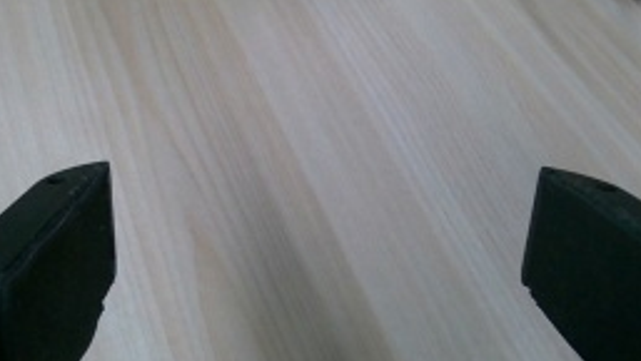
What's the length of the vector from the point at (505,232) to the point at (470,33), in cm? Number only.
7.1
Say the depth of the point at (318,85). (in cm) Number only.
18.7
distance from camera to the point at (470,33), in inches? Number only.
7.7
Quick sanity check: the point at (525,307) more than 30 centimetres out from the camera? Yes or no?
no
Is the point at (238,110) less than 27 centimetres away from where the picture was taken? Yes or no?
yes
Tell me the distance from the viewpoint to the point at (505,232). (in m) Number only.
0.174
